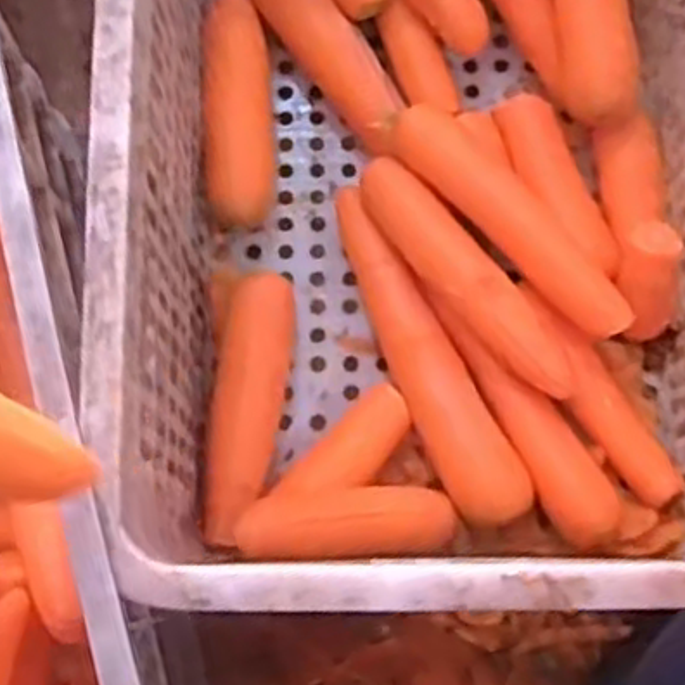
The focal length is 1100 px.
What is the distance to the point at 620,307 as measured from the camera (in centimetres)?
68.9

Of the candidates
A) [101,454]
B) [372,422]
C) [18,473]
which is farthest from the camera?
[372,422]

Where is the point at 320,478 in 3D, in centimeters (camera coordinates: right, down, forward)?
(-1.3, 8.3, 67.6)

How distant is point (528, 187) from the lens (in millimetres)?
734

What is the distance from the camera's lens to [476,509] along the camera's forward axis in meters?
0.70

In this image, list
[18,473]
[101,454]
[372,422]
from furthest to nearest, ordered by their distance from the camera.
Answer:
[372,422], [101,454], [18,473]

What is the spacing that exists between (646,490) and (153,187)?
0.37 meters

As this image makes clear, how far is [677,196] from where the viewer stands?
721 mm

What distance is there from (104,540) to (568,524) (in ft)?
1.10

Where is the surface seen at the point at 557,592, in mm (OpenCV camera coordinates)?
(91, 106, 469)

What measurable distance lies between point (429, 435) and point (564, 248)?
146 mm

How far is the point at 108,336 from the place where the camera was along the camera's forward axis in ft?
1.59

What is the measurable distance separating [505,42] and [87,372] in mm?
448

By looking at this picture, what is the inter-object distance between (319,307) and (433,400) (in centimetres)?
10.6

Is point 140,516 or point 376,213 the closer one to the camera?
point 140,516

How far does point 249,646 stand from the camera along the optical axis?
28.16 inches

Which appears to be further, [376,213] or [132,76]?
[376,213]

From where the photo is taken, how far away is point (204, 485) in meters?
0.70

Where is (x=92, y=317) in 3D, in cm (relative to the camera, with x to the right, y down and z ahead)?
(-11.2, -1.1, 48.8)

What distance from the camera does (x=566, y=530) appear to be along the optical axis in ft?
2.30

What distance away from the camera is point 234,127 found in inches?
29.34

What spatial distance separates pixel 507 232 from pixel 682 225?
11.7cm

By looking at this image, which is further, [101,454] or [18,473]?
[101,454]
